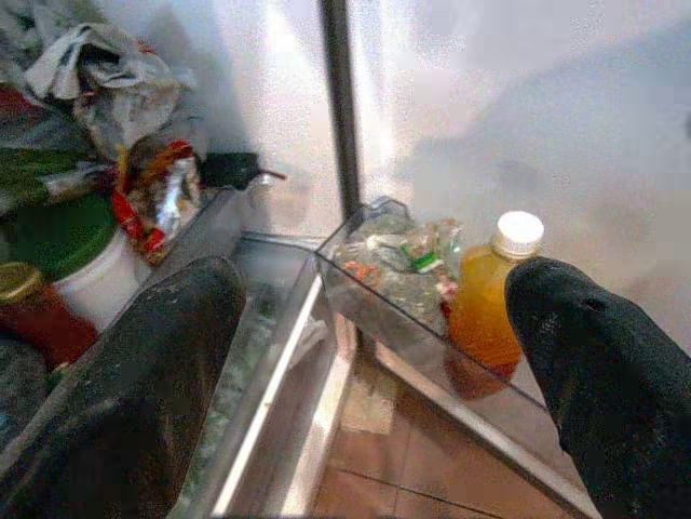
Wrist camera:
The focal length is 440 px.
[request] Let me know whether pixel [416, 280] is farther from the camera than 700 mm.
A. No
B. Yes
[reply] A
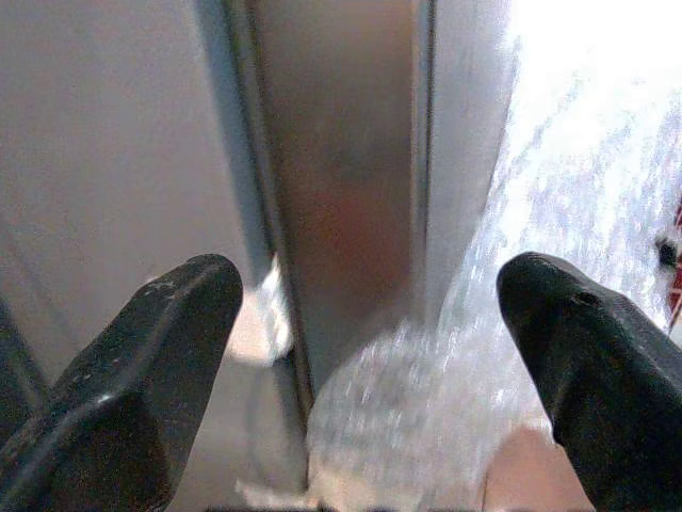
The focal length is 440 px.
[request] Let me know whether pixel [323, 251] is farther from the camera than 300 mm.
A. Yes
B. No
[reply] B
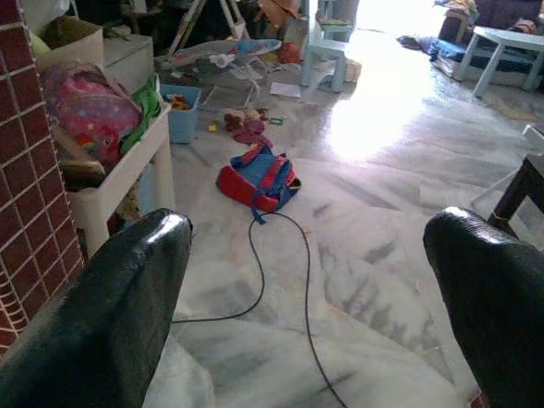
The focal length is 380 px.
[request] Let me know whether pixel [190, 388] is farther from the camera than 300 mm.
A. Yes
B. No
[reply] A
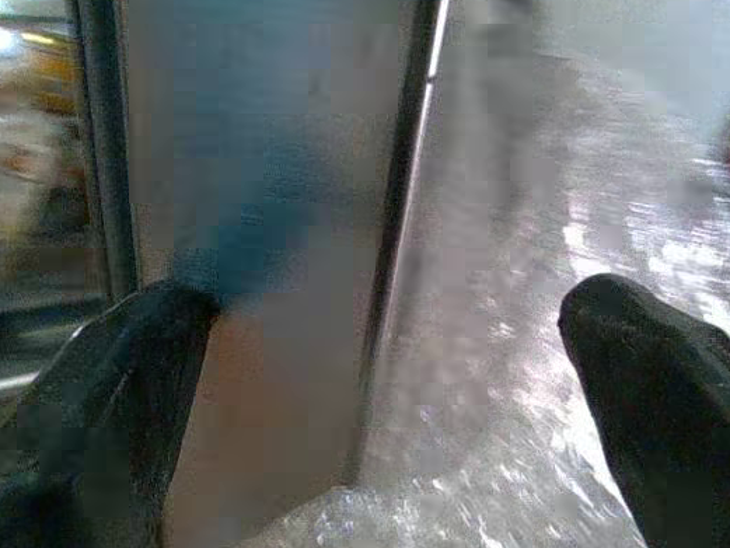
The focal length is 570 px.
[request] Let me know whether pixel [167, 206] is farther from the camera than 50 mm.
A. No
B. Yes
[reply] B
